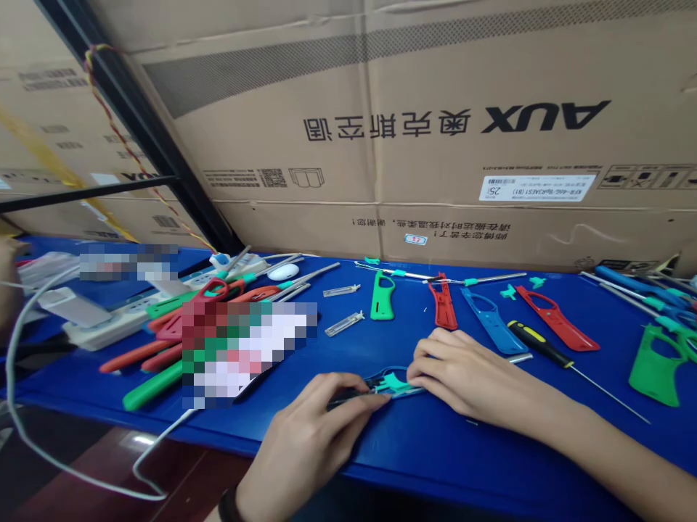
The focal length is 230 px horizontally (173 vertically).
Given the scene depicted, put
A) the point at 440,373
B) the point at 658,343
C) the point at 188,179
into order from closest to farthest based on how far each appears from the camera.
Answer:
the point at 440,373 < the point at 658,343 < the point at 188,179

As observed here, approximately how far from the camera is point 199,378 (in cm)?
31.0

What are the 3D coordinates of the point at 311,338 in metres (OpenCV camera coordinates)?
(-0.049, 0.148, 0.346)

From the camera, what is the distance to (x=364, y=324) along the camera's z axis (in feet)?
1.15

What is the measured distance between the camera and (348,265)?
50.3 centimetres

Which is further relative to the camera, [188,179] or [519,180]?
[188,179]

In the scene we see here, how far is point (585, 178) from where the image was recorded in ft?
0.90

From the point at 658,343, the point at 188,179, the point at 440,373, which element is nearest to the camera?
the point at 440,373

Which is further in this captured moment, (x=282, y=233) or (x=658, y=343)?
(x=282, y=233)

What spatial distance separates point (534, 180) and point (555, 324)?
0.28 metres

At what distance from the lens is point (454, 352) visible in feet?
0.65

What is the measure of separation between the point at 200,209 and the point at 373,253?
37.7cm

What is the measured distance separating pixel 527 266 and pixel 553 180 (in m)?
0.22

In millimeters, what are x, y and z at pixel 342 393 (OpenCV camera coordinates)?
(-4, 188, 254)

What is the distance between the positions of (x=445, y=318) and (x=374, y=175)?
0.32 metres

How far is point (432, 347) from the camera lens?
0.22 meters

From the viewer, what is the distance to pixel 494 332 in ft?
0.97

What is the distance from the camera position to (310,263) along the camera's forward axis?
0.55 meters

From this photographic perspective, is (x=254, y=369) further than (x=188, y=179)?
No

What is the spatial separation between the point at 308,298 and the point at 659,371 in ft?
1.58

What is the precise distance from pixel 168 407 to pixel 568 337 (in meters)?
0.50

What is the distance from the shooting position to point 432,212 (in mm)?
390

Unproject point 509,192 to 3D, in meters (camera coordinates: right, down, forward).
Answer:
(0.247, -0.139, 0.318)
